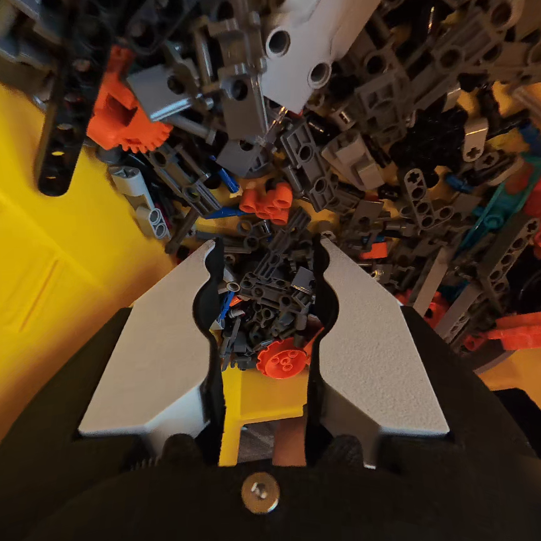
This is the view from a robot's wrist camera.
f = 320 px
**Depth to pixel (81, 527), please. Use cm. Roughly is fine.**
It's 5 centimeters away.

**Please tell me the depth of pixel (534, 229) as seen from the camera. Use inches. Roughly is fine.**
Roughly 5 inches.

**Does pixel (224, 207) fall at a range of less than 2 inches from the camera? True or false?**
False

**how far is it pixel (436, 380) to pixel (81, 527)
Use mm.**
Looks like 70 millimeters.

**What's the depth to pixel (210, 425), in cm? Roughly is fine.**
Roughly 17 centimeters from the viewpoint.

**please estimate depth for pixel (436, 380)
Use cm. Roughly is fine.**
7 centimeters, roughly.

